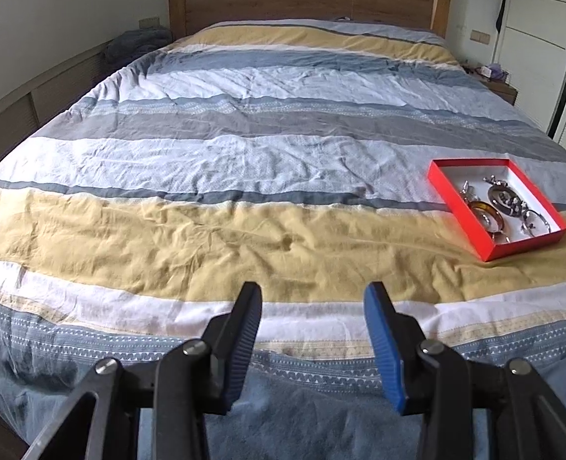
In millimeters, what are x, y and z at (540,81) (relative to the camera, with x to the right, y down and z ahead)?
(1553, -887, 1189)

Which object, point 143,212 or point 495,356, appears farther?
point 143,212

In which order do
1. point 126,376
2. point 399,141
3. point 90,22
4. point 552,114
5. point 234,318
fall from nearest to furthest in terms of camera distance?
point 126,376 → point 234,318 → point 399,141 → point 552,114 → point 90,22

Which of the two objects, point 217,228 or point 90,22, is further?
point 90,22

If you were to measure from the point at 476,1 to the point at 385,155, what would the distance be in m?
1.995

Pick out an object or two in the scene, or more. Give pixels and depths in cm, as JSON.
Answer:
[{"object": "striped bed", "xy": [238, 153], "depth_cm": 54.4}]

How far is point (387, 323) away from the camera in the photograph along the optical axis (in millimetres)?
91

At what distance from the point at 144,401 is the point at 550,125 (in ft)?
6.707

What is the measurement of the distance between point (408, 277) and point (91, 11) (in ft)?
7.086

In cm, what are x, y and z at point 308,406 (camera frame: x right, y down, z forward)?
(1.7, 14.6, 22.1)

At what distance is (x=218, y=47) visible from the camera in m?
1.298

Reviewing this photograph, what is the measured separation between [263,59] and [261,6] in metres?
0.822

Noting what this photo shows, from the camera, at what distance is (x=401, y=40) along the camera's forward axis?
4.404 ft

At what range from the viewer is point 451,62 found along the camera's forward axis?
1.280m

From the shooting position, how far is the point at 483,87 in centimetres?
100.1

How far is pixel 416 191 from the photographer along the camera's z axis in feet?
1.554

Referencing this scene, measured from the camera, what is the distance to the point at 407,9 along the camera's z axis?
1.459 metres

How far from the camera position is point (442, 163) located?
47.9 cm
